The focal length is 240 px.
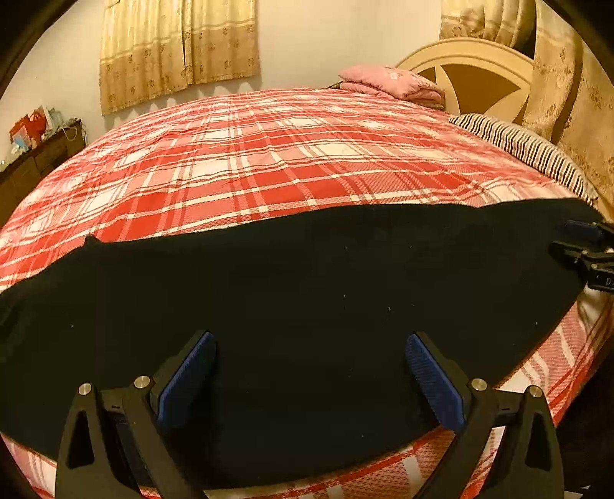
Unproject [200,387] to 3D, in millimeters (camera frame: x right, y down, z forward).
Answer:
(-45, 51, 81)

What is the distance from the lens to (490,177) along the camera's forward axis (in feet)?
0.83

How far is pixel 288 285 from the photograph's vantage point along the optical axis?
0.12m

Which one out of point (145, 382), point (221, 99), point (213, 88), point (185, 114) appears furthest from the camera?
point (213, 88)

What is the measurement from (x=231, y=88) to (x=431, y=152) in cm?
209.8

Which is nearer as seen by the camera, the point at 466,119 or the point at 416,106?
the point at 466,119

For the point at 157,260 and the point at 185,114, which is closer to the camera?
the point at 157,260

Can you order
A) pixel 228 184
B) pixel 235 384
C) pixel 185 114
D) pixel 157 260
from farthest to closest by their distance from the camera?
pixel 185 114
pixel 228 184
pixel 157 260
pixel 235 384

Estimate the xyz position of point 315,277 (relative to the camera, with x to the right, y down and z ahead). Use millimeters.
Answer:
(3, 7, 127)

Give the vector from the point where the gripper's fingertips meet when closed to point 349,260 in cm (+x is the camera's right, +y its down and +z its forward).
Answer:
(2.3, -3.7, 0.5)

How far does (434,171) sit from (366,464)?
308 mm

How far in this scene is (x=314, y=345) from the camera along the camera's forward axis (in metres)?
0.10

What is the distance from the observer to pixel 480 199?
0.692 feet

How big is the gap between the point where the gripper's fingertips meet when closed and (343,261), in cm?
4.2

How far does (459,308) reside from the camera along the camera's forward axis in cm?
11.5

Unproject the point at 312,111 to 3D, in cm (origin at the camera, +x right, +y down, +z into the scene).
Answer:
(0.7, -36.7, 48.0)

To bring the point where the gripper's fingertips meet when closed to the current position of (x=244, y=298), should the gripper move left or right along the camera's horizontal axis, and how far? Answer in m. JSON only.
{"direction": "left", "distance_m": 0.033}

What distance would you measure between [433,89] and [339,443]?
1.46 meters

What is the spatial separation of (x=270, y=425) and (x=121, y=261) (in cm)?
13.0

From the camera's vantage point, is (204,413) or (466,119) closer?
(204,413)

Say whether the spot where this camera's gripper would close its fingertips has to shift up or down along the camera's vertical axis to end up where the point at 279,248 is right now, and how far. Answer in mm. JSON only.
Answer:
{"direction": "up", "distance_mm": 44}

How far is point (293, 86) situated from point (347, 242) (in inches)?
90.67

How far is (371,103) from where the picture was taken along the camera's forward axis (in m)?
0.69

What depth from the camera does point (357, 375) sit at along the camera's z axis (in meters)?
0.10

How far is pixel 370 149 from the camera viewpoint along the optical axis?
0.30 metres

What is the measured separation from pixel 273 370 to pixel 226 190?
172 mm

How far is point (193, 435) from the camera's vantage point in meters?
0.07
